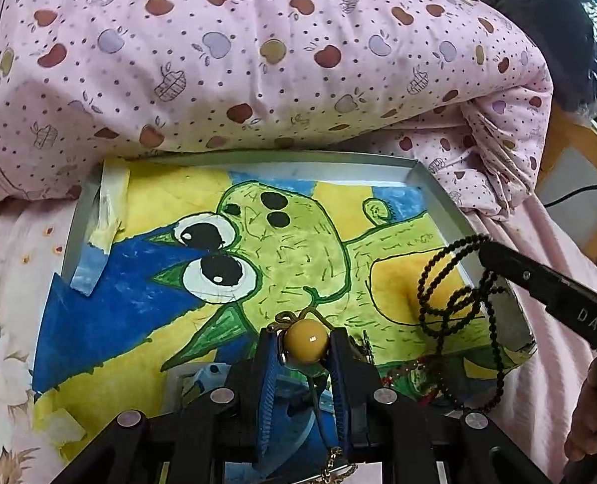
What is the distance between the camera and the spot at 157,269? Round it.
21 centimeters
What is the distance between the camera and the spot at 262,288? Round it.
22 centimeters
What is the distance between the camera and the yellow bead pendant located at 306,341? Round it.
11 centimeters
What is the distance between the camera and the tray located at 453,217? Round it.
30 centimeters
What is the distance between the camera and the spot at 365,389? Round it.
8 centimeters
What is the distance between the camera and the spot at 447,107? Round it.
34 centimeters
